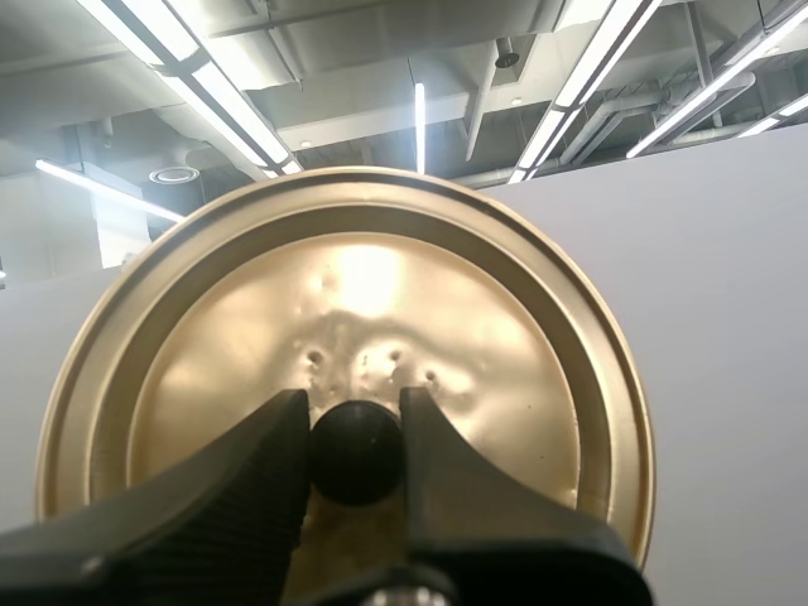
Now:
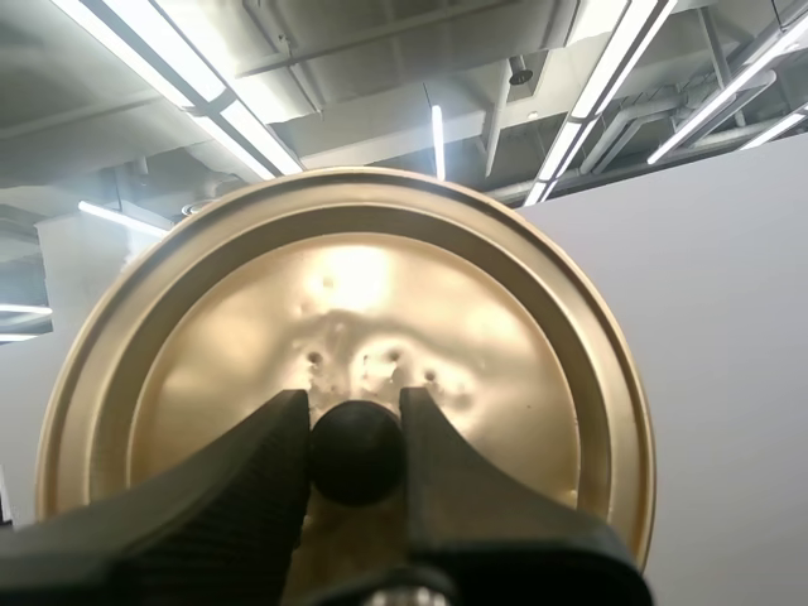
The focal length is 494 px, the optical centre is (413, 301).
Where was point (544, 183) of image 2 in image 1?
[524, 171]
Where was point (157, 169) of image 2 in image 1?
[122, 131]
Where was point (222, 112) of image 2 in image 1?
[195, 74]
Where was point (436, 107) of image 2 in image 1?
[419, 86]
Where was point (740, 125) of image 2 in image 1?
[717, 126]
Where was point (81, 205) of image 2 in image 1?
[39, 164]
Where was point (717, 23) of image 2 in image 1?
[703, 20]
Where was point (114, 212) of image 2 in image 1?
[76, 174]
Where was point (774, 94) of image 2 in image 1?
[752, 96]
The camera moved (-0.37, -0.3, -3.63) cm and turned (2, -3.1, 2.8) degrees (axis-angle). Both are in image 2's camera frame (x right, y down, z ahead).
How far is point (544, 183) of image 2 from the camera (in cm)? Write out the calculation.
In image 1: (524, 171)
Lens distortion: small
With the camera's turn undone = (524, 171) rotated by (-2, 3.1, -2.8) degrees = (545, 182)
Parallax in x = 545 - 544 = 1 px, too small to triangulate
Depth ~ 424.4 cm
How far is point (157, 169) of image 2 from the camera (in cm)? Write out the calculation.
In image 1: (122, 131)
Lens distortion: small
With the camera's turn undone = (122, 131) rotated by (-2, 3.1, -2.8) degrees = (153, 168)
Parallax in x = 153 - 157 = -4 px, too small to triangulate
Depth ~ 322.1 cm
